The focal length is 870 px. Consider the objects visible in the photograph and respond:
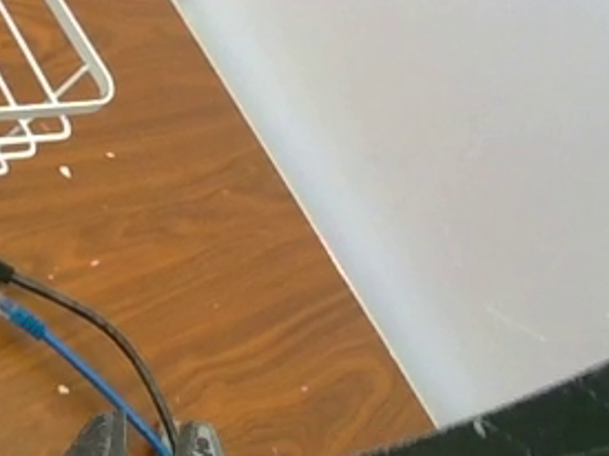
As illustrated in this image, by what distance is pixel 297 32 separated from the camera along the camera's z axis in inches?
35.03

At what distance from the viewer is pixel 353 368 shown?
757mm

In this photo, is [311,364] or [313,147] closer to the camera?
[311,364]

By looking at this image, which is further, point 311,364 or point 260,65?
point 260,65

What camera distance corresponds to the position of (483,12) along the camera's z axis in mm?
797

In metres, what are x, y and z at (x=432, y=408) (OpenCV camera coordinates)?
(0.122, 0.175, 0.841)

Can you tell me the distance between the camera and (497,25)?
0.793m

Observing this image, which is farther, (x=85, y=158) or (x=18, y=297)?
(x=85, y=158)

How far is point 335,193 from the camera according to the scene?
0.892m

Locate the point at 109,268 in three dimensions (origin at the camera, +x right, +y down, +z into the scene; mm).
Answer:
(-137, 29, 597)

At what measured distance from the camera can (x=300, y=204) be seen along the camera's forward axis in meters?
0.845

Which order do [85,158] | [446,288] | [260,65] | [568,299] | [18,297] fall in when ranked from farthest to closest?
[260,65] > [446,288] > [568,299] > [85,158] > [18,297]

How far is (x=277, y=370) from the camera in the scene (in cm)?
67.6

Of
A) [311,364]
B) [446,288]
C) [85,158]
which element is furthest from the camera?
[446,288]

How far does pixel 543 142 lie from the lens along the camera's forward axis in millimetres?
786

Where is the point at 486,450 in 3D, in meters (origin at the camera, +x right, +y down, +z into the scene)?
(0.035, 0.044, 0.171)

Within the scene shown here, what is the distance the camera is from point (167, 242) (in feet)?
2.169

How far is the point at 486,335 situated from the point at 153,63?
15.73 inches

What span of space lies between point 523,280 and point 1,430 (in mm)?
510

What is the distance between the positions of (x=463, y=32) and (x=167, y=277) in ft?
1.192

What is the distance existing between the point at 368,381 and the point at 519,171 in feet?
0.755

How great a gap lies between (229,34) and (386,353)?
37.5 cm

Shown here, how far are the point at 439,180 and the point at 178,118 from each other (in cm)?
25.3
